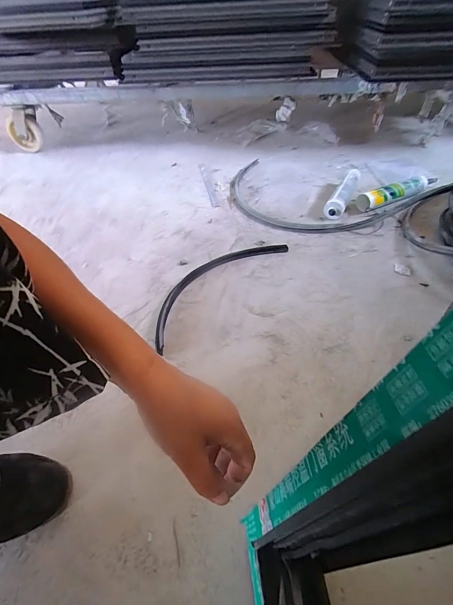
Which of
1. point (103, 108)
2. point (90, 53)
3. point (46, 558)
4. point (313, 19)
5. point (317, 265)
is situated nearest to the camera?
point (46, 558)

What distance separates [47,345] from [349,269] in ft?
2.110

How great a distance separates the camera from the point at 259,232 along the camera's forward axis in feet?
2.570

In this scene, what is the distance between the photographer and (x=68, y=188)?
1.030 meters

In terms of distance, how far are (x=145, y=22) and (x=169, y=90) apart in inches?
7.38

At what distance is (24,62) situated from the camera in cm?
114.6

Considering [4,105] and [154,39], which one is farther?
[4,105]

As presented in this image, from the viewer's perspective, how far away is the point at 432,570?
0.314 m

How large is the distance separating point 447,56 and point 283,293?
86.6 centimetres

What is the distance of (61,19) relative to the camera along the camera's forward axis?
1002 mm

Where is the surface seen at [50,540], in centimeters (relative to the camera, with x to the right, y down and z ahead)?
(-20.5, 27.7, 35.2)

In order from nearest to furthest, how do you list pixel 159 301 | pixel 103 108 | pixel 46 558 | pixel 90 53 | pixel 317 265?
pixel 46 558 → pixel 159 301 → pixel 317 265 → pixel 90 53 → pixel 103 108

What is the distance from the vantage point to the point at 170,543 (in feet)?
1.130

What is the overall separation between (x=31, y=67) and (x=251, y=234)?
1.125 m

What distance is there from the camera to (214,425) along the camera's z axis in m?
0.243

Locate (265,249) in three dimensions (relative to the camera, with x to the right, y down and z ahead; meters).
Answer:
(0.095, -0.127, 0.727)

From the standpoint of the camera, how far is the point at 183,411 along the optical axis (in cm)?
23.5

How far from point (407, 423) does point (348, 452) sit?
0.050m

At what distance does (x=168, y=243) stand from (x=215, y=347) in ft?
1.154

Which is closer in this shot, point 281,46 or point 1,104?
point 281,46

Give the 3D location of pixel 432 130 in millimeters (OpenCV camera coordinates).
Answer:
(775, -644, 1135)

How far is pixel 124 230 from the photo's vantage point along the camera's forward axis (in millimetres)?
819

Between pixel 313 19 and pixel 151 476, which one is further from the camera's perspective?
pixel 313 19
